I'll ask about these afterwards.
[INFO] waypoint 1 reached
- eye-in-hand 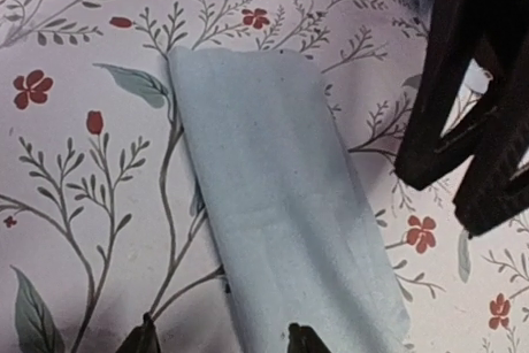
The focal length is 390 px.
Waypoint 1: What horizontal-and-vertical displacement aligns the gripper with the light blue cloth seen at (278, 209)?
2.0 cm to the right; 0.6 cm up
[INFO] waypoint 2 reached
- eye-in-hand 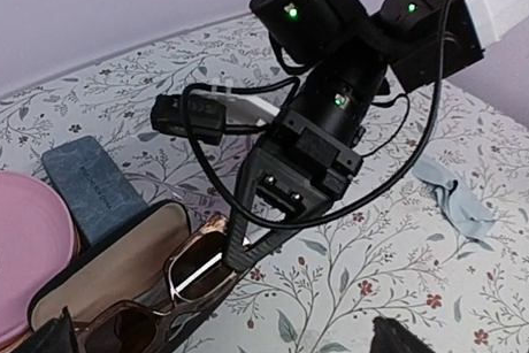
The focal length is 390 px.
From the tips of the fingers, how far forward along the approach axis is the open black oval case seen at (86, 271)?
13.4 cm
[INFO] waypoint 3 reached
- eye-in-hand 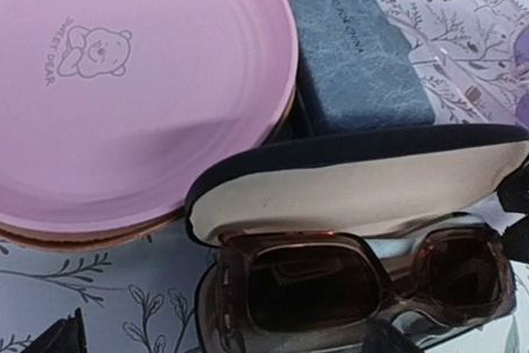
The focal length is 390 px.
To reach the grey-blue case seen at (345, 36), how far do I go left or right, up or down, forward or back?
6.5 cm to the right; 5.5 cm up; 13.9 cm forward
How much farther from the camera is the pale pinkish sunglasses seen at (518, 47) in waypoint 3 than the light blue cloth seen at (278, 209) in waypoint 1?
12.1 cm
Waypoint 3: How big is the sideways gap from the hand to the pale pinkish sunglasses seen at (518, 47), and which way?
25.0 cm to the right
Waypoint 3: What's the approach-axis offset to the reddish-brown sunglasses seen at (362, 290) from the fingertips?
3.1 cm
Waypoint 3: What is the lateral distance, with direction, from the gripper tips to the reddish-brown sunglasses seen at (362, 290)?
5.0 cm to the right
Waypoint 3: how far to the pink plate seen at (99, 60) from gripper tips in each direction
6.2 cm to the left; 4.4 cm up; 12.7 cm forward
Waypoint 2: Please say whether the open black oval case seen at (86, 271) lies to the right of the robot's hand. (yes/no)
no
